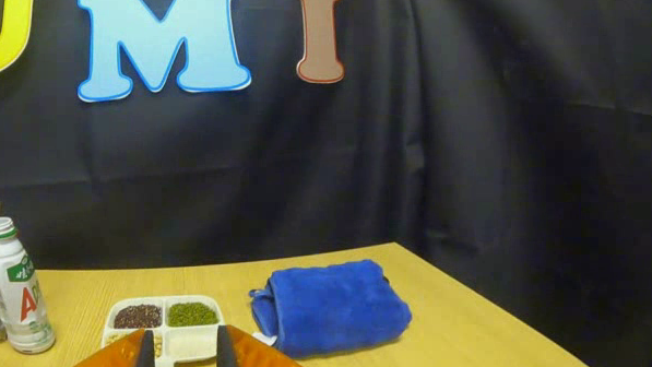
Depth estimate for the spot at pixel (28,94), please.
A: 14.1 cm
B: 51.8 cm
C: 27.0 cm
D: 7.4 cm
B
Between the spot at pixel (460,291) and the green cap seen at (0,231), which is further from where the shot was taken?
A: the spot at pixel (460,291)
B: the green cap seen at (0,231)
A
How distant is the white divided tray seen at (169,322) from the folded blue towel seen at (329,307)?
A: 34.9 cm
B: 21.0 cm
B
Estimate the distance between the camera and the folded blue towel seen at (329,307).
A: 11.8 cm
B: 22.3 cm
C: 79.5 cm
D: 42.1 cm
D
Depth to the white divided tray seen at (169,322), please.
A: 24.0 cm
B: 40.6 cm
B
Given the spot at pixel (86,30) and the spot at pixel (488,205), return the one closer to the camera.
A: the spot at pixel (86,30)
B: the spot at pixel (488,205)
A
